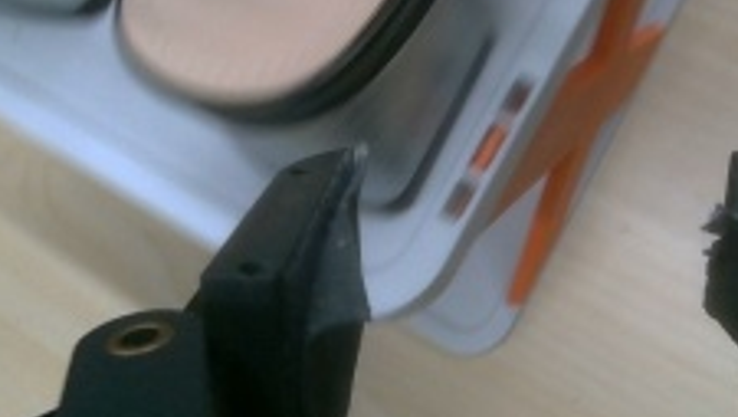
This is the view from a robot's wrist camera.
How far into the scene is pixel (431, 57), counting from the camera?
16.5cm
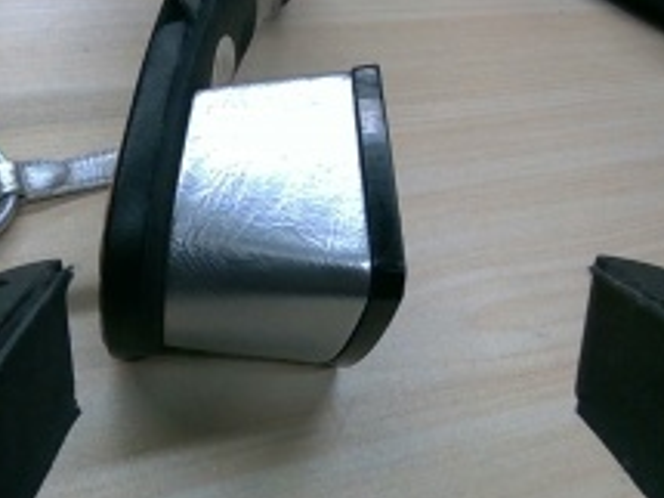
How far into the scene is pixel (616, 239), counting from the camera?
21.2cm
